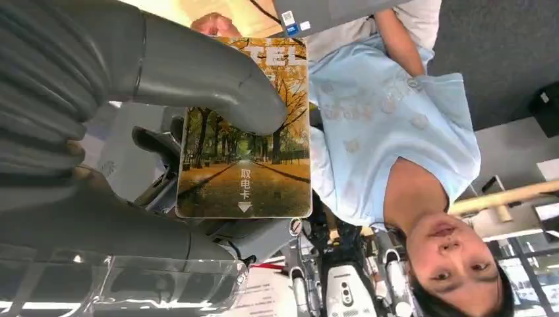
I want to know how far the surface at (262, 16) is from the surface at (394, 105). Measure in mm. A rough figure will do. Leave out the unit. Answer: 425
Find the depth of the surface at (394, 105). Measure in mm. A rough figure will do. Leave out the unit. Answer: 727
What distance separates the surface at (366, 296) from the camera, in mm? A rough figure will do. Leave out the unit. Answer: 1646
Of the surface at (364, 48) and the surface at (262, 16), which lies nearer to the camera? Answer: surface at (262, 16)
